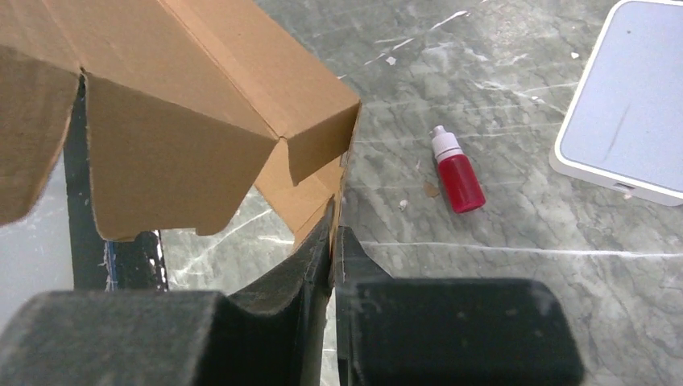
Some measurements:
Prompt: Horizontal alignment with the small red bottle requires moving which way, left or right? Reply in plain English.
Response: It's right for the small red bottle.

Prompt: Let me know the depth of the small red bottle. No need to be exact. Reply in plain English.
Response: Somewhere near 218 millimeters.

